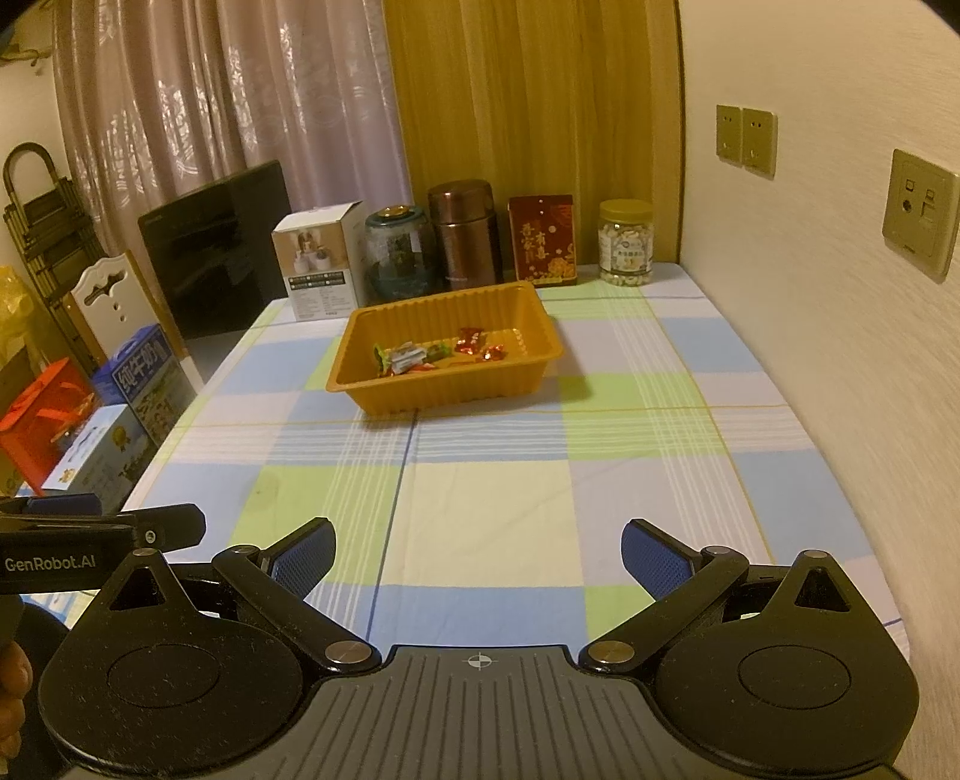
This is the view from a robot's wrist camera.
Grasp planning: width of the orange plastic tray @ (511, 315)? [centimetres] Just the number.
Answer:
27.8
